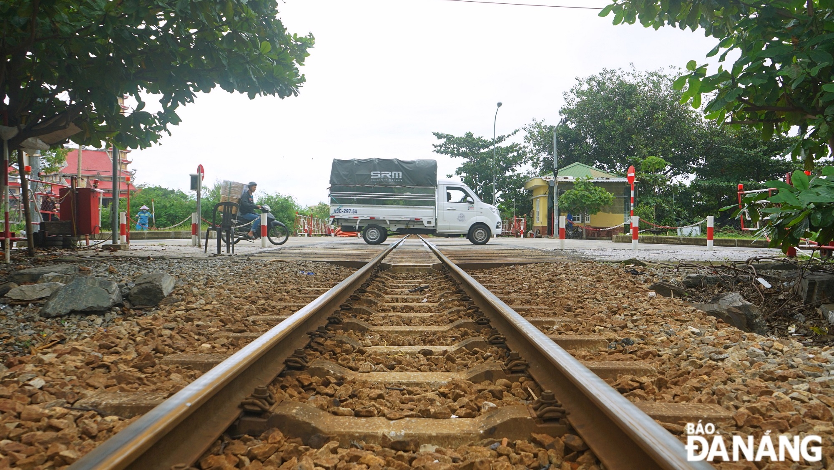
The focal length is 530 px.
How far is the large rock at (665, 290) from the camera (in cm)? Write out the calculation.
Endpoints: (651, 286), (685, 294)
Physical size ~ 30.9 cm
Apparent size = sqrt((685 - 651)**2 + (294 - 286)**2) = 35 px
Depth = focal length * physical size / apparent size = 530 * 30.9 / 35 = 467.9 cm
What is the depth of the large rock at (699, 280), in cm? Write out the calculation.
Endpoints: (682, 280), (721, 280)
Physical size ~ 37.8 cm
Apparent size = 721 - 682 = 39 px
Depth = focal length * physical size / apparent size = 530 * 37.8 / 39 = 513.7 cm
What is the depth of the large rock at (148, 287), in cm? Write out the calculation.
Endpoints: (129, 290), (172, 290)
Physical size ~ 34.6 cm
Apparent size = 172 - 129 = 43 px
Depth = focal length * physical size / apparent size = 530 * 34.6 / 43 = 426.5 cm
